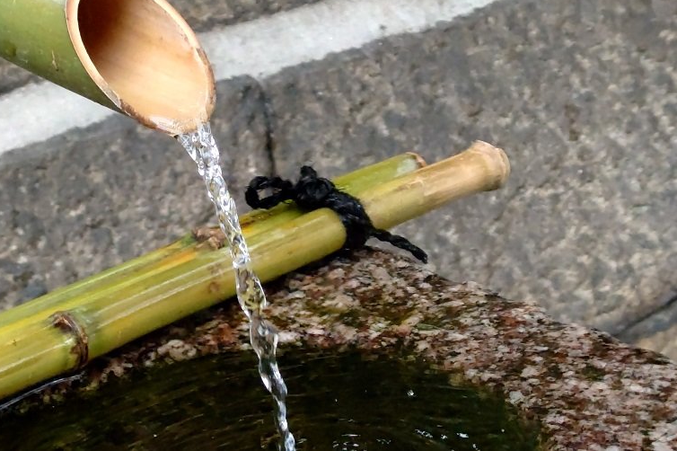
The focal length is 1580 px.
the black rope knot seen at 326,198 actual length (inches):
4
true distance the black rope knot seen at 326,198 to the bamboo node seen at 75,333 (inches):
7
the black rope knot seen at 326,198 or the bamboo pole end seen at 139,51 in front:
bamboo pole end
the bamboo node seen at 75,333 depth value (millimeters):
832
